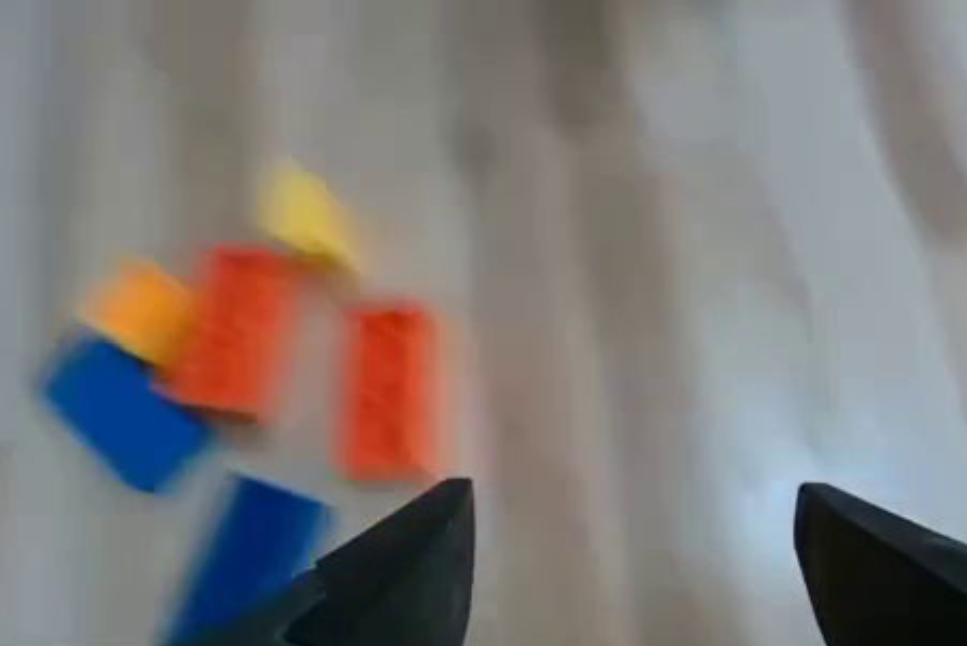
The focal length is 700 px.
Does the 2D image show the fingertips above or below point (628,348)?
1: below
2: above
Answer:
1
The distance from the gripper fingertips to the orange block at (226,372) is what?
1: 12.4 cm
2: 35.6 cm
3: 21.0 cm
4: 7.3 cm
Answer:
3
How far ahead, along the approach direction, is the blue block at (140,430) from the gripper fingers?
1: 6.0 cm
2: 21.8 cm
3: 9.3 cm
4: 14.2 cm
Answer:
4
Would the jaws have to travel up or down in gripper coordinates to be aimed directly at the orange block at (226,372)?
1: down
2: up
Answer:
1
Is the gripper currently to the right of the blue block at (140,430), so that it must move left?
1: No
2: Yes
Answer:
2
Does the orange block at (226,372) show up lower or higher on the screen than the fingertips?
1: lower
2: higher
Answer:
2
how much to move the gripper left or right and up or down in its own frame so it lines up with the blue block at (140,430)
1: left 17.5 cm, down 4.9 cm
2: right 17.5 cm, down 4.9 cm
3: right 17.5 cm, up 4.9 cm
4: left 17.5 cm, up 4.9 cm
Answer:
1
